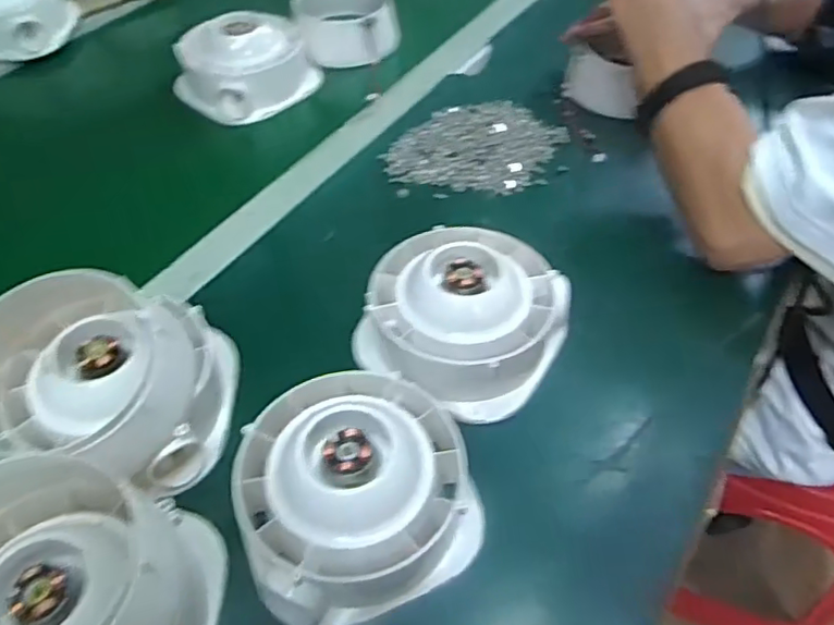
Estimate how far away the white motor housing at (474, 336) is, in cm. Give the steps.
Edges: (375, 266), (552, 363)
Physical size ≈ 14.3 cm
Apparent size = √((552 − 375)² + (363 − 266)²) = 202 px
Focal length ≈ 660 px
Distance from the camera = focal length × physical size ÷ apparent size = 660 × 14.3 ÷ 202 = 46.7 cm
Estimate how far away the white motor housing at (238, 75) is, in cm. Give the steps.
Edges: (175, 80), (324, 79)
Physical size ≈ 16.4 cm
Apparent size = √((324 − 175)² + (80 − 79)²) = 149 px
Distance from the camera = focal length × physical size ÷ apparent size = 660 × 16.4 ÷ 149 = 72.6 cm
